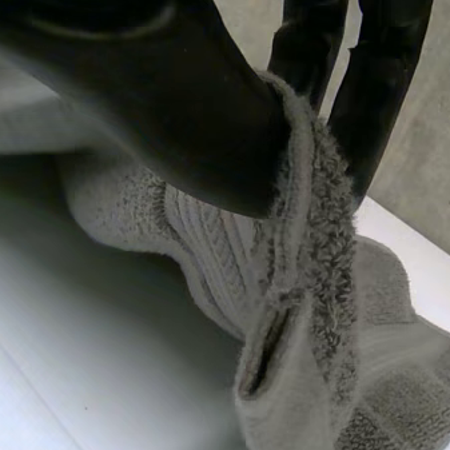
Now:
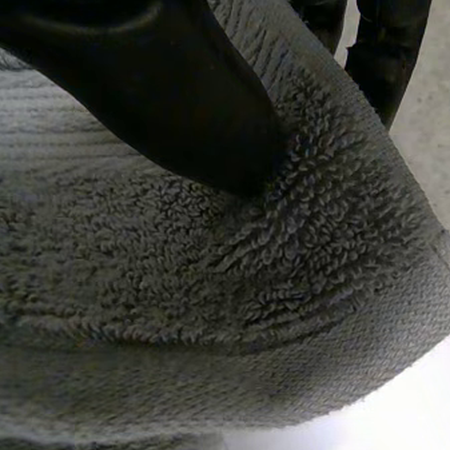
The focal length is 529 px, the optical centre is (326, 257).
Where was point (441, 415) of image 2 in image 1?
out of view
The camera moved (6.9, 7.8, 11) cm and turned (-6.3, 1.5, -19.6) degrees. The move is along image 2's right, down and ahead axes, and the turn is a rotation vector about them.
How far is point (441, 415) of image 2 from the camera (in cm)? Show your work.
In image 1: out of view, so can't triangulate
Estimated depth ≈ 32.0 cm
